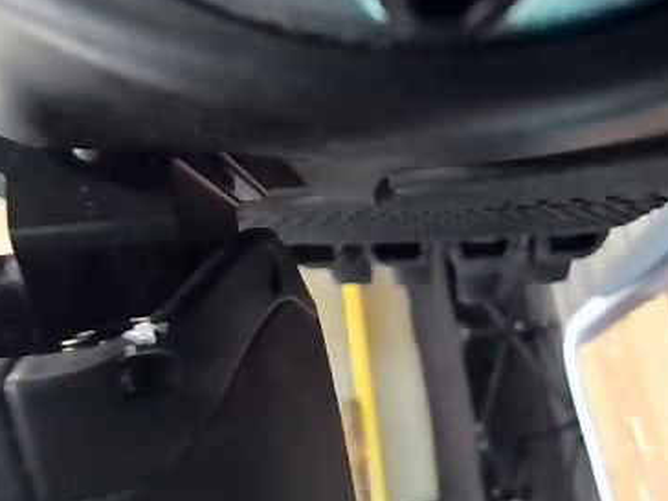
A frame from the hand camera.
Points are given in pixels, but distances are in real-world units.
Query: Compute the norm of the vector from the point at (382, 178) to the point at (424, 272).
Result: About 4.2 cm
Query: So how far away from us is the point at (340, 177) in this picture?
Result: About 6.8 cm
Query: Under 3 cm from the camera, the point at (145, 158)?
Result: No
